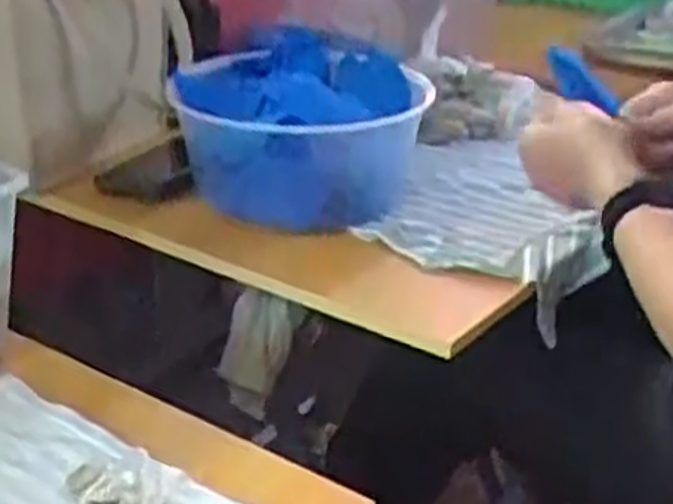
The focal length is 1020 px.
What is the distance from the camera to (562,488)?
112.7 centimetres

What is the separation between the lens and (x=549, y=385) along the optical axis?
1013mm

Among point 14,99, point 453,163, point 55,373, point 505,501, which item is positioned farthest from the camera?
point 505,501

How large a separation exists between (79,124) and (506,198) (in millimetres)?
399

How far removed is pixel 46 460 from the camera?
642mm

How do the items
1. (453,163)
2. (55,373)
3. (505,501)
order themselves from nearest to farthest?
(55,373) < (453,163) < (505,501)

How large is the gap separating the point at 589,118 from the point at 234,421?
498mm

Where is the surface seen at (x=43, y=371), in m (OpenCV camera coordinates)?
(-0.214, 0.088, 0.732)

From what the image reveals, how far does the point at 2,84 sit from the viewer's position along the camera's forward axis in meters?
0.89

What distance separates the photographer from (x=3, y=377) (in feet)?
2.29

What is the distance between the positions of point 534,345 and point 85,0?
53.1cm

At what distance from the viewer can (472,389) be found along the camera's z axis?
103.3 cm

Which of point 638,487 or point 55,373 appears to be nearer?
point 55,373

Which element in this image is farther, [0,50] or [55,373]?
[0,50]

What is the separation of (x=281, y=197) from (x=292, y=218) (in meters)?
0.03

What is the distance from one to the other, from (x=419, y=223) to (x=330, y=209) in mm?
76

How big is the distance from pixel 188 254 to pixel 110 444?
23.2 cm

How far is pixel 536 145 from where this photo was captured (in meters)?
0.85

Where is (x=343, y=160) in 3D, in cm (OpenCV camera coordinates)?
(0.6, -7.4, 83.9)

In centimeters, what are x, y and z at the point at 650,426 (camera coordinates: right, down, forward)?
(32.1, 17.9, 104.2)

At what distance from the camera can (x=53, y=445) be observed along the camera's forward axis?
2.140 ft

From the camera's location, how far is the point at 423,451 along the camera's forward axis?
1.11m
